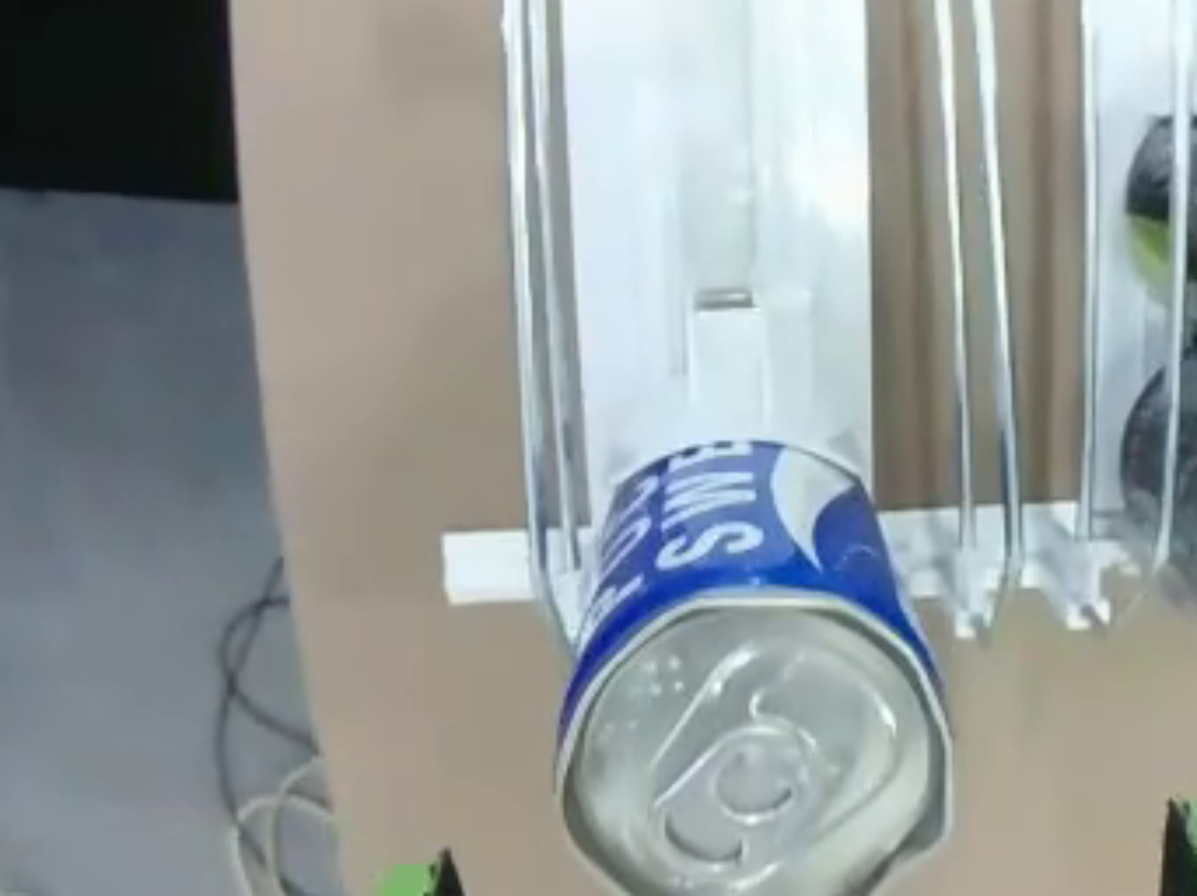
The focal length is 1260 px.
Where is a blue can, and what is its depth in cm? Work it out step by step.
Pixel: (754, 750)
Edge pixels: (568, 696), (939, 696)
Span in the image = 939 - 568 = 371 px
Physical span ≈ 4.5 cm
Distance from the camera = focal length * physical span / span in the image = 1260 * 4.5 / 371 = 15.3 cm
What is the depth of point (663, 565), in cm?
16.4
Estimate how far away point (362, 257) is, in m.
0.272
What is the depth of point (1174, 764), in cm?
32.2
